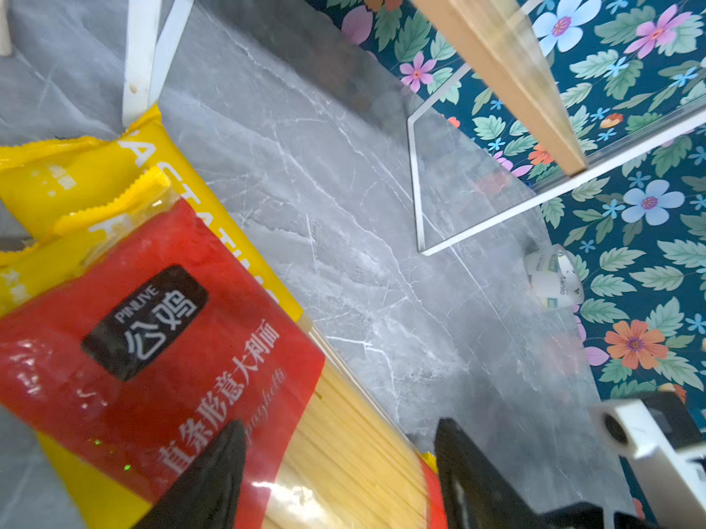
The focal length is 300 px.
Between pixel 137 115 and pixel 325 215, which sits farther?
pixel 325 215

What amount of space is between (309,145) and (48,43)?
0.181 m

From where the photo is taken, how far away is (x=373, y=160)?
1.133 ft

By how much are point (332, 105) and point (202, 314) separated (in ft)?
0.916

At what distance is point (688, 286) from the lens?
1.823 ft

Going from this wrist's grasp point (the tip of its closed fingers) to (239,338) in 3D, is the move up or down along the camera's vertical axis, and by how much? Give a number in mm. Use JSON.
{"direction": "up", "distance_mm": 20}

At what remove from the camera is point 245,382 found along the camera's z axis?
129 millimetres

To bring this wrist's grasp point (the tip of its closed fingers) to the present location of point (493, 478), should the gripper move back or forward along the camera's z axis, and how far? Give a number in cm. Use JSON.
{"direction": "back", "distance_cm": 2.4}

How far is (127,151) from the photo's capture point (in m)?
0.153

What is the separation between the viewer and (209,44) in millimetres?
249

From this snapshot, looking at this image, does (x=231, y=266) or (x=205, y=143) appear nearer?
(x=231, y=266)

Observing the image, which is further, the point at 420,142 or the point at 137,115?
the point at 420,142

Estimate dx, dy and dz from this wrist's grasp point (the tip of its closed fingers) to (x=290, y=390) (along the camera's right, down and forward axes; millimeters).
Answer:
(-28, 7, 52)

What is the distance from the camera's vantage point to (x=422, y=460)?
0.684 ft

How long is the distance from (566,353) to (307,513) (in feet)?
1.837

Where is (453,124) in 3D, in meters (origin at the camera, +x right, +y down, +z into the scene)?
(0.196, -0.257, 0.589)

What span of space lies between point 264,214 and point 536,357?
0.441 meters

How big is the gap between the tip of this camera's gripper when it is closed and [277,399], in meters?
0.056

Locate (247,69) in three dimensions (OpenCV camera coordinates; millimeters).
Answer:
(-97, -166, 267)

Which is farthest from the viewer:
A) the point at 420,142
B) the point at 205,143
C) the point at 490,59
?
the point at 420,142

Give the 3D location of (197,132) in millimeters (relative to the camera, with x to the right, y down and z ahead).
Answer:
(-115, -91, 215)

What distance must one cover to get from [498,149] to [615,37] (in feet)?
0.739

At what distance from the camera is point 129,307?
0.355 ft

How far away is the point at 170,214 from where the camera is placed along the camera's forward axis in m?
0.135

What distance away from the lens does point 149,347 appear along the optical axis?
108 mm

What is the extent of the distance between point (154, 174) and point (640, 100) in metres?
0.807

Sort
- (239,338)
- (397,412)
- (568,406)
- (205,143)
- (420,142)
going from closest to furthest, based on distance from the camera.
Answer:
(239,338) < (205,143) < (397,412) < (420,142) < (568,406)
